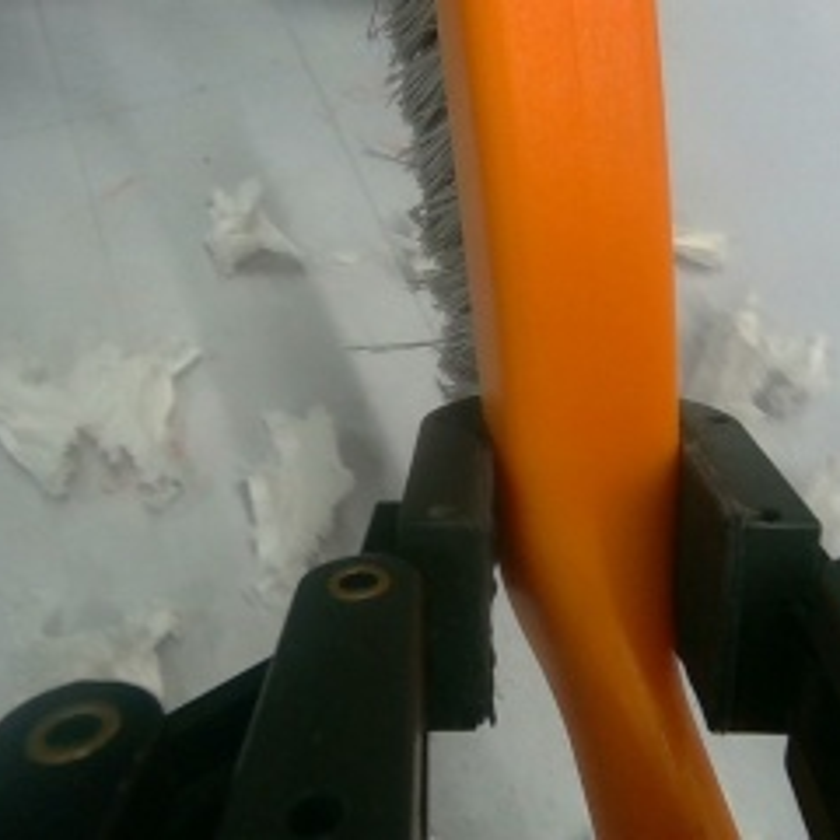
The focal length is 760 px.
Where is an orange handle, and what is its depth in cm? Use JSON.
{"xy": [551, 61], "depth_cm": 7.9}
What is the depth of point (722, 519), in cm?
7.6
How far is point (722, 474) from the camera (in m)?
0.084
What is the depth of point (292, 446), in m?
0.221
